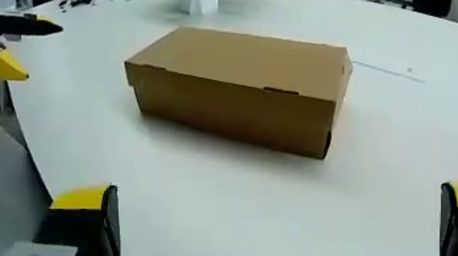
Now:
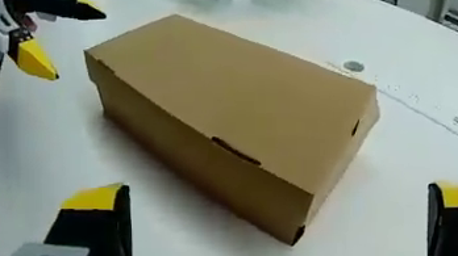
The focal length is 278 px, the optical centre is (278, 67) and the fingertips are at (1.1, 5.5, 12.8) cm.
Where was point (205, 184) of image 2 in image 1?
[247, 134]
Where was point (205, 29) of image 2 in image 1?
[216, 33]
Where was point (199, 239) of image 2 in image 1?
[250, 170]
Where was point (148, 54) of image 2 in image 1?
[184, 54]
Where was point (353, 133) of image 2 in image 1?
[342, 72]
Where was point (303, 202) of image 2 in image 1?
[327, 113]
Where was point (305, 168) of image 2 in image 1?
[323, 90]
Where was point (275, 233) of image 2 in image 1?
[307, 153]
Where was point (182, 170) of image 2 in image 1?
[225, 130]
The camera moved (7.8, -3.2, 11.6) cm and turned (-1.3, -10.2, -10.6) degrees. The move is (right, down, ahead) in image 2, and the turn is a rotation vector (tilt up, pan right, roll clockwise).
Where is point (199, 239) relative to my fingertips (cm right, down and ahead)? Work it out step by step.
In image 1: (250, 170)
Lens distortion: too large to triangulate
Depth ≈ 19.7 cm
Right of the camera ≈ -6.7 cm
Down from the camera ≈ 14.7 cm
Offset = (right, down, depth) − fingertips = (-6.7, 14.7, 19.7) − (1.1, 5.5, 12.8) = (-7.8, 9.2, 6.9) cm
If I closed now, would that point be between the fingertips? no
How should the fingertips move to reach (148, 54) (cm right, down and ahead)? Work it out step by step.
In image 1: (184, 54)
Lens distortion: significant, but it mostly cancels in the depth
With the camera's turn undone = (184, 54) rotated by (1.3, 10.2, 10.6) degrees = (240, 36)
Shift in x = 240 − 148 = 92 px
Pixels from centre = 240 − 278 = -38 px
Depth = (focal length × move right − pixels from centre × move ahead) / shift = (278 × 7.8 − (-38) × 11.6) / 92 = (2168.4 − (-440.8)) / 92 = 2609.2 / 92 = 28.4 cm
Right of the camera ≈ -14.5 cm
Down from the camera ≈ -1.4 cm
Offset = (right, down, depth) − fingertips = (-14.5, -1.4, 28.4) − (1.1, 5.5, 12.8) = (-15.6, -6.9, 15.6) cm
If I closed now, would that point be between the fingertips? no
